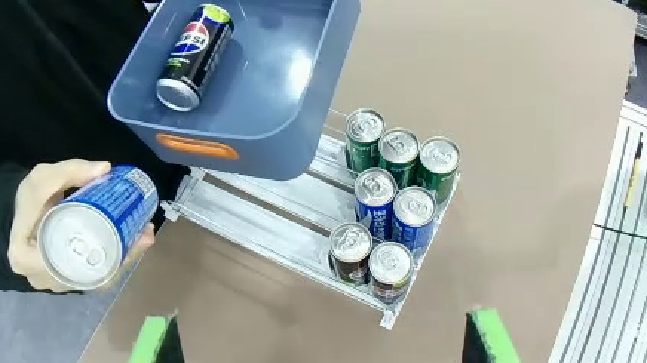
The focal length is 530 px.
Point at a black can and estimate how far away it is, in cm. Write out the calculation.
Position in the image: (195, 55)
Edge pixels: (174, 47), (215, 67)
Span in pixels = sqrt((215 - 174)^2 + (67 - 47)^2) = 46 px
Physical span ≈ 5.2 cm
Distance = focal length * physical span / span in pixels = 530 * 5.2 / 46 = 59.9 cm
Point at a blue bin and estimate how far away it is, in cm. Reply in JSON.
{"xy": [257, 119], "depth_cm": 58.1}
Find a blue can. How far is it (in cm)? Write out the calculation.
Position in the image: (413, 227)
Edge pixels: (394, 220), (434, 223)
Span in pixels = sqrt((434 - 394)^2 + (223 - 220)^2) = 40 px
Physical span ≈ 4.7 cm
Distance = focal length * physical span / span in pixels = 530 * 4.7 / 40 = 62.3 cm
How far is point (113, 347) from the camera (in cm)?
70.5
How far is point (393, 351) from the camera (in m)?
0.678
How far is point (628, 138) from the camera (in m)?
0.948
